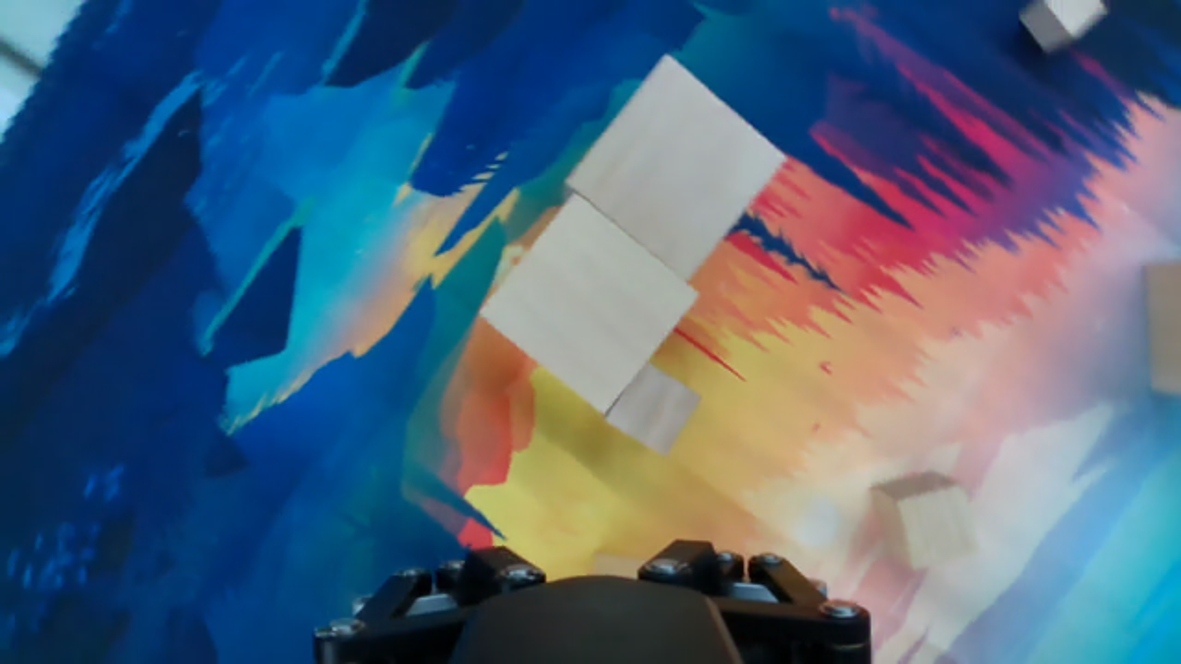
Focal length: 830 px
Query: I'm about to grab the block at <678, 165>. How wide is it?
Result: 2.4 inches
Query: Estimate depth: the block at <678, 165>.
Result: 12.4 inches.
